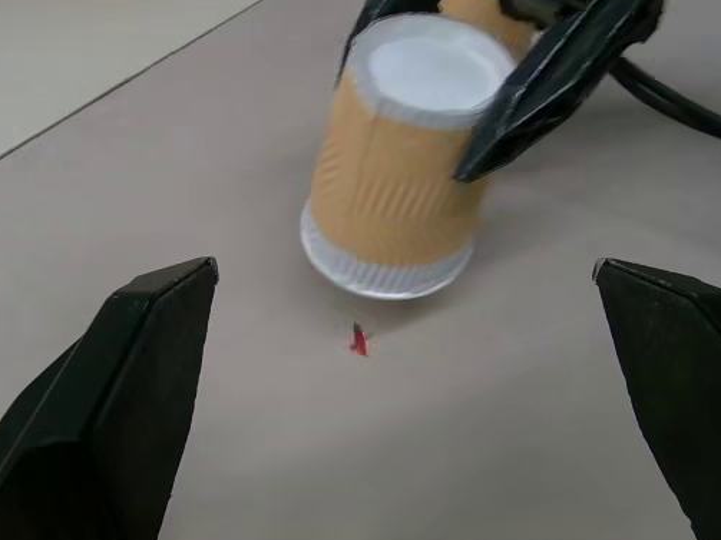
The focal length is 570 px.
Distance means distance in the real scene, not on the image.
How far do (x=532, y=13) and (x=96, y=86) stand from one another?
263 millimetres

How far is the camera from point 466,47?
0.607 feet

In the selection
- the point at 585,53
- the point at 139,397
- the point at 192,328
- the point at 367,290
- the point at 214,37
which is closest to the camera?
the point at 139,397

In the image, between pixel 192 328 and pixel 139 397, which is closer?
pixel 139 397

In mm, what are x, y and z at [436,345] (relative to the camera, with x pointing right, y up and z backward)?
(33, -33, -247)

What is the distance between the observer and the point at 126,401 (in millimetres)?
65

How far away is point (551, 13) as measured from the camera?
20.1 centimetres

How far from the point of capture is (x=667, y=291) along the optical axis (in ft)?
0.267

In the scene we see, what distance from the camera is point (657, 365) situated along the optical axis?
8.4 centimetres

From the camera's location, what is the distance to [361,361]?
0.243 m

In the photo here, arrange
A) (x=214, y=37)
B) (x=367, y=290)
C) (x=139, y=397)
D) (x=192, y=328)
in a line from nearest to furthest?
(x=139, y=397), (x=192, y=328), (x=367, y=290), (x=214, y=37)

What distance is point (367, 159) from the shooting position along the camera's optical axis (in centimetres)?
19.3

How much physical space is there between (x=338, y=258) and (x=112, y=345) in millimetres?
162

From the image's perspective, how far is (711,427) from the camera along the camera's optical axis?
2.82 inches

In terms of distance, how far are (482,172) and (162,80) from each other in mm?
252

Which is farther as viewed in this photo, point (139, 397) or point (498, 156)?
point (498, 156)

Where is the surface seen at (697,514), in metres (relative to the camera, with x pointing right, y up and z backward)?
(0.044, -0.032, -0.076)

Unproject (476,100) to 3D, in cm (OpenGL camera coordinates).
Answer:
(3.6, 5.2, -17.2)

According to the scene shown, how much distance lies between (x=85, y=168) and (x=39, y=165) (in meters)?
0.025

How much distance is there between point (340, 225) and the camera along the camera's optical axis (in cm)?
21.9

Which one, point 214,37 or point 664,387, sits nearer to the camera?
point 664,387

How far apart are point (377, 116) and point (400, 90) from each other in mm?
11

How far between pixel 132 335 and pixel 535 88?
13.8 cm
